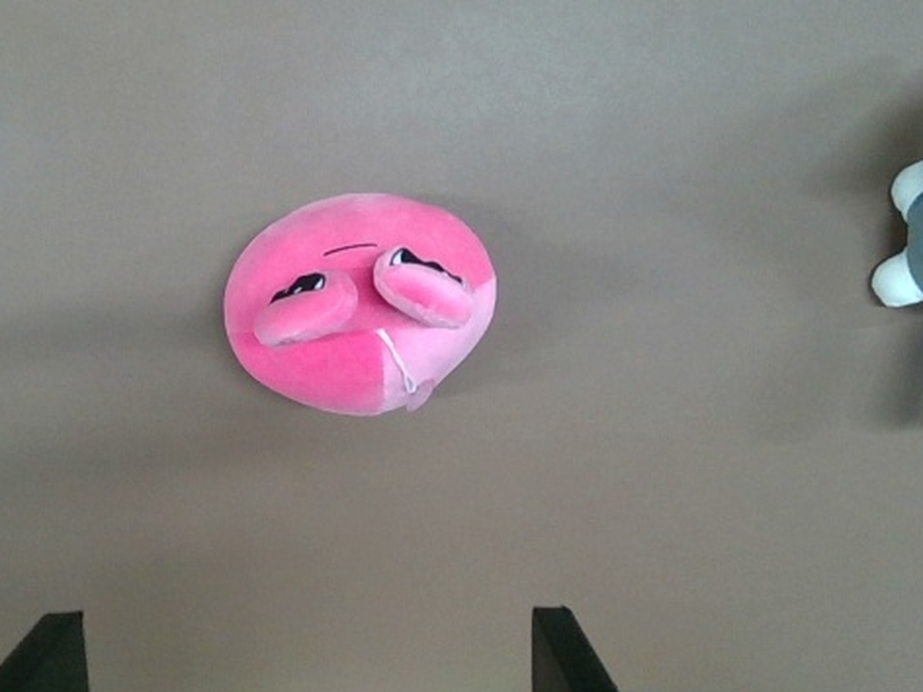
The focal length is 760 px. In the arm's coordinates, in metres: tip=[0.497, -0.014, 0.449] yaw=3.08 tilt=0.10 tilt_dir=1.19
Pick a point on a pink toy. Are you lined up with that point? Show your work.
Pink toy: pixel (360, 296)
Where the gripper would land: (351, 340)
Gap right in the picture ≈ 0.006 m
Gap up in the picture ≈ 0.028 m
Picture right, in the arm's axes = (cos(yaw), sin(yaw)) = (cos(3.08), sin(3.08)) = (-0.998, 0.062)
Picture up, in the arm's axes = (-sin(yaw), cos(yaw)) = (-0.062, -0.998)
Move = gap right * picture right + gap up * picture up = 0.006 * (-0.998, 0.062) + 0.028 * (-0.062, -0.998) = (-0.008, -0.028) m
Target = tip + move = (0.497, -0.014) + (-0.008, -0.028) = (0.489, -0.042) m
Distance to move = sqrt((-0.008)^2 + (-0.028)^2) = 0.029 m
Lined up (within 0.02 m)? 0.029 >= 0.02, so no
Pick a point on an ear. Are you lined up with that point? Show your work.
Ear: pixel (317, 305)
Where the gripper would land: (351, 340)
Gap right in the picture ≈ -0.017 m
Gap up in the picture ≈ 0.028 m
Picture right, in the arm's axes = (cos(yaw), sin(yaw)) = (cos(3.08), sin(3.08)) = (-0.998, 0.062)
Picture up, in the arm's axes = (-sin(yaw), cos(yaw)) = (-0.062, -0.998)
Move = gap right * picture right + gap up * picture up = -0.017 * (-0.998, 0.062) + 0.028 * (-0.062, -0.998) = (0.015, -0.029) m
Target = tip + move = (0.497, -0.014) + (0.015, -0.029) = (0.512, -0.043) m
Distance to move = sqrt(0.015^2 + (-0.029)^2) = 0.033 m
Lined up (within 0.02 m)? 0.033 >= 0.02, so no
